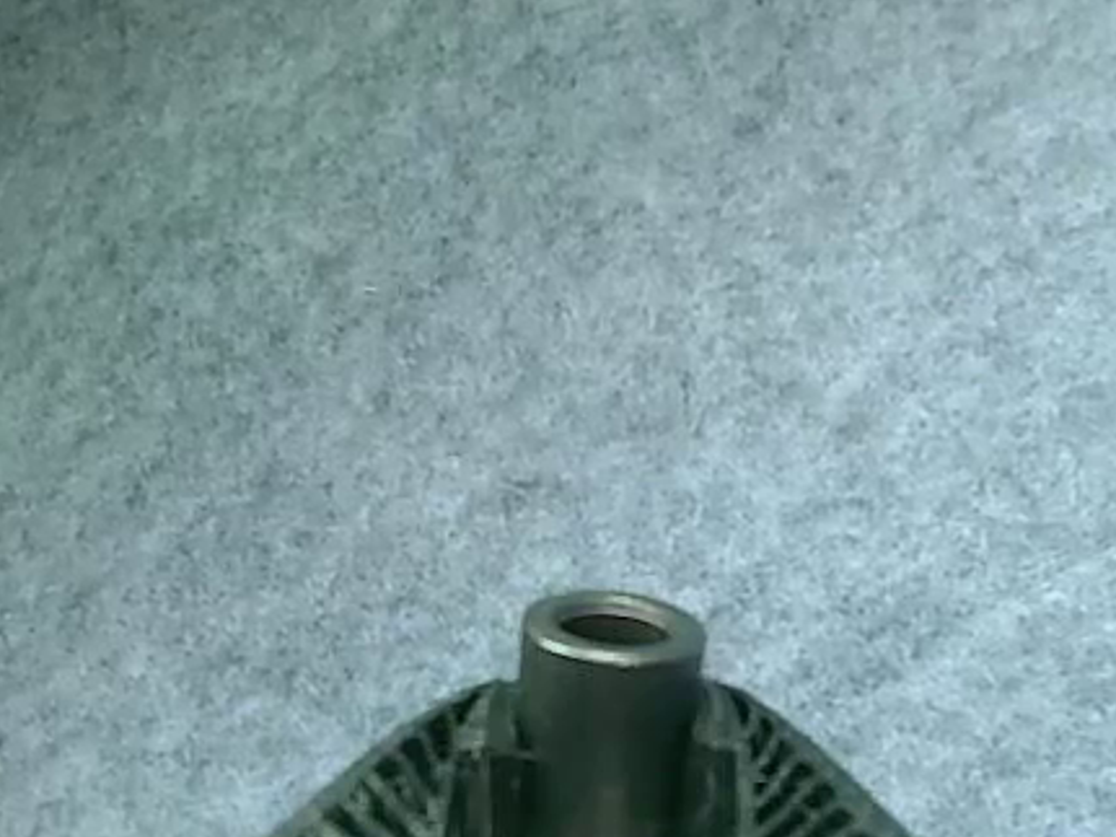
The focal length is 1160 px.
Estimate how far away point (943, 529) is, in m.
0.19
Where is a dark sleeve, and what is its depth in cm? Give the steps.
Pixel: (602, 807)
Edge pixels: (512, 769), (686, 794)
Span in pixels = sqrt((686 - 512)**2 + (794 - 769)**2) = 176 px
Actual span ~ 1.8 cm
Distance from the camera = focal length * actual span / span in pixels = 1160 * 1.8 / 176 = 11.9 cm
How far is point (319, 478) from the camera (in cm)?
22.6
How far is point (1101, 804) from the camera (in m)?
0.17
